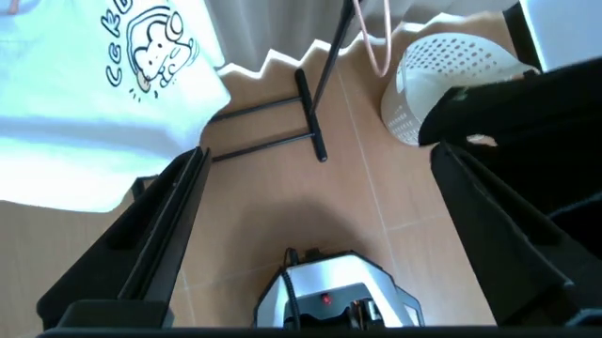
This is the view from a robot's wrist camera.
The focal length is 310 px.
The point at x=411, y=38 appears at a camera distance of 4.6 ft.
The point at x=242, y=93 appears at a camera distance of 4.3 ft.
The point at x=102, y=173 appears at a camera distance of 1.3 ft.
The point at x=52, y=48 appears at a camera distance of 1.1 ft.
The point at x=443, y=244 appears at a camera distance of 4.3 ft.
